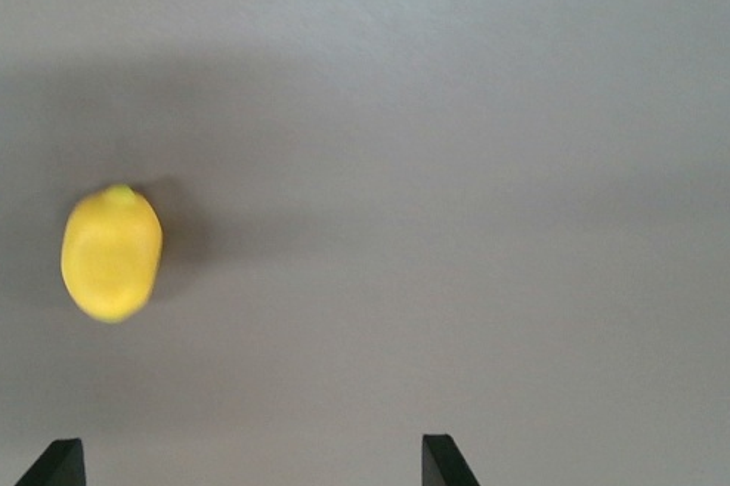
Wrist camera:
Ignore everything else; how wide is the lemon at (113, 243)?
=> 2.4 inches
From the camera, how far is the lemon at (113, 243)?
=> 14.1 inches
From end to end, how long is the lemon at (113, 243)?
=> 3.6 inches
